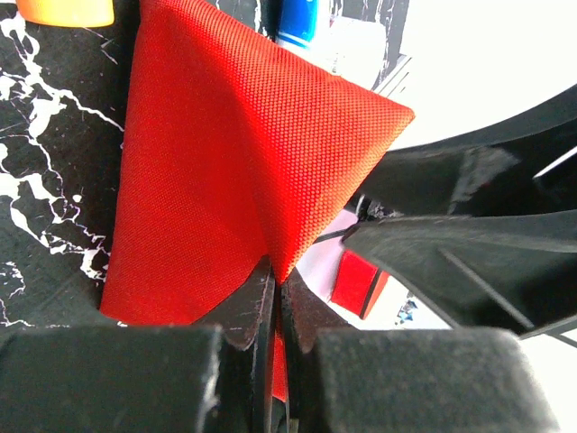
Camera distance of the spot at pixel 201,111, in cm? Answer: ~14.4cm
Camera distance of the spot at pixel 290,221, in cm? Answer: ~11.2cm
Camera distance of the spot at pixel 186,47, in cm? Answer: ~14.0cm
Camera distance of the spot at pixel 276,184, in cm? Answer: ~11.5cm
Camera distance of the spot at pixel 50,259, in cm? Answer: ~17.8cm
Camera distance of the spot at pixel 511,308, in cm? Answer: ~13.8cm
